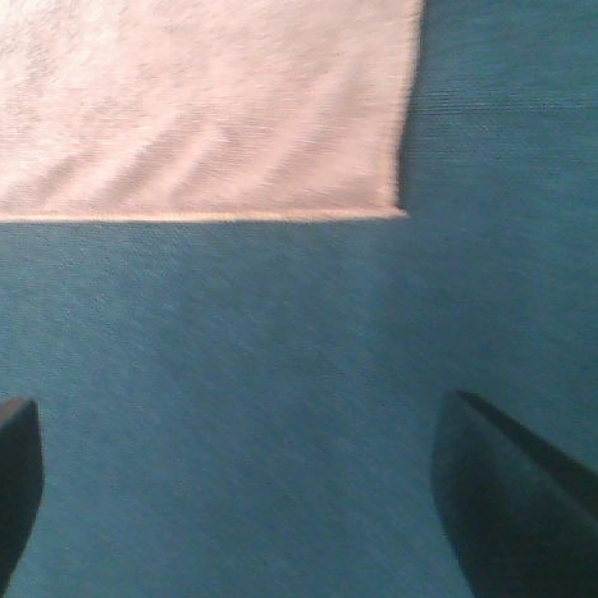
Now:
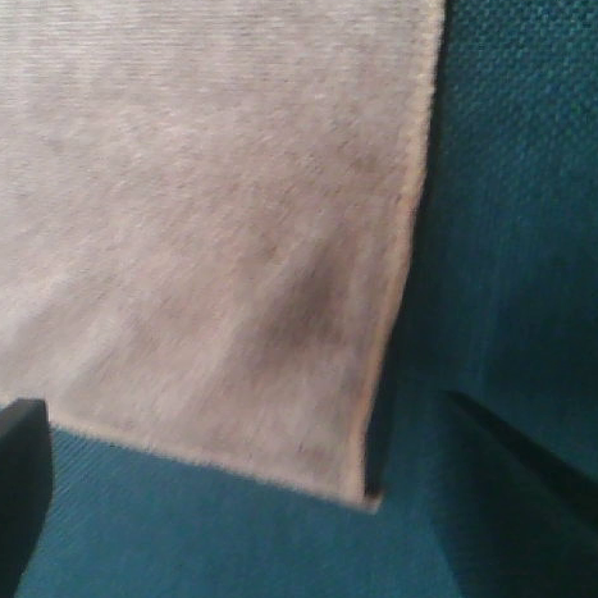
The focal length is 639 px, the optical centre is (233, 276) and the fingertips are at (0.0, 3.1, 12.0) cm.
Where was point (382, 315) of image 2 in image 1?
[399, 87]
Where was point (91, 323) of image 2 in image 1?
[193, 141]
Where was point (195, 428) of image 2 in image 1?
[273, 194]
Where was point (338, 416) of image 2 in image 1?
[375, 154]
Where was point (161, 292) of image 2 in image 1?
[246, 109]
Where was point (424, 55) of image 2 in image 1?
out of view
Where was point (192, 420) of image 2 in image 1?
[271, 189]
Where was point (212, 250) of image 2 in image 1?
[283, 75]
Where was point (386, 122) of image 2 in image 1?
out of view
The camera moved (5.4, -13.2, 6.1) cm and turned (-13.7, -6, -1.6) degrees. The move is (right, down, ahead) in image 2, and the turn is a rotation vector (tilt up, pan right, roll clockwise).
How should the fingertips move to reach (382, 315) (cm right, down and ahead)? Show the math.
Same point in image 1: (399, 87)
Lens distortion: small
Corrected for the turn = (399, 87) rotated by (13.7, 6, 1.6) degrees = (505, -100)
Shift in y = -100 - 315 = -415 px
Pixels from centre = -100 - 276 = -376 px
Depth = (focal length * move down - pixels from centre * move ahead) / shift = (639 * (-13.2) - (-376) * 6.1) / (-415) = (-8434.8 - (-2293.6)) / (-415) = -6141.2 / (-415) = 14.8 cm
Right of the camera = (x - centre x) * depth / focal length = (382 - 233) * 14.8 / 639 = 3.5 cm
Down from the camera = (y - centre y) * depth / focal length = (315 - 276) * 14.8 / 639 = 0.9 cm
From the fingertips = (right, down, depth) - fingertips = (3.5, 0.9, 14.8) - (0.0, 3.1, 12.0) = (3.5, -2.2, 2.8) cm
Would the fingertips close on that exact spot? no
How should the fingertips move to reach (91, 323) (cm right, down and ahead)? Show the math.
Same point in image 1: (193, 141)
Lens distortion: small
Corrected for the turn = (193, 141) rotated by (13.7, 6, 1.6) degrees = (266, -31)
Shift in y = -31 - 323 = -354 px
Pixels from centre = -31 - 276 = -307 px
Depth = (focal length * move down - pixels from centre * move ahead) / shift = (639 * (-13.2) - (-307) * 6.1) / (-354) = (-8434.8 - (-1872.7)) / (-354) = -6562.1 / (-354) = 18.5 cm
Right of the camera = (x - centre x) * depth / focal length = (91 - 233) * 18.5 / 639 = -4.1 cm
Down from the camera = (y - centre y) * depth / focal length = (323 - 276) * 18.5 / 639 = 1.4 cm
From the fingertips = (right, down, depth) - fingertips = (-4.1, 1.4, 18.5) - (0.0, 3.1, 12.0) = (-4.1, -1.7, 6.5) cm
Would the fingertips close on that exact spot? no
